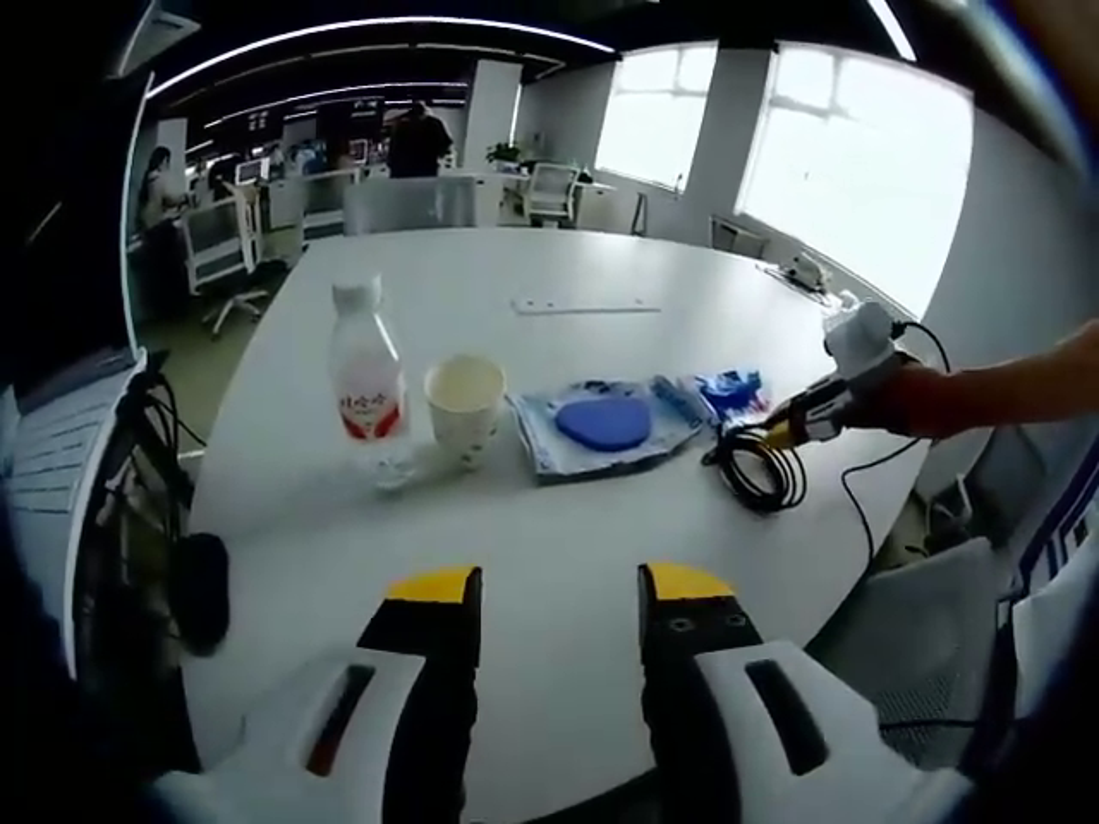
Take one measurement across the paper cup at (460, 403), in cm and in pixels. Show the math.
Actual size ≈ 8.7 cm
Edges: (449, 455), (471, 356)
Size in the image = √((471 − 449)² + (455 − 356)²) = 101 px
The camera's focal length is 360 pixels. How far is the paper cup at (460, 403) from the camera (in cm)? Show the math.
Distance = focal length × actual size ÷ size in the image = 360 × 8.7 ÷ 101 = 31.0 cm
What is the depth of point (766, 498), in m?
0.324
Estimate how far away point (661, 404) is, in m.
0.420
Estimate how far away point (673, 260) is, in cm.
105.0
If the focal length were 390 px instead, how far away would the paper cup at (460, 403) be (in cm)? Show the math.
Distance = focal length × actual size ÷ size in the image = 390 × 8.7 ÷ 101 = 33.6 cm
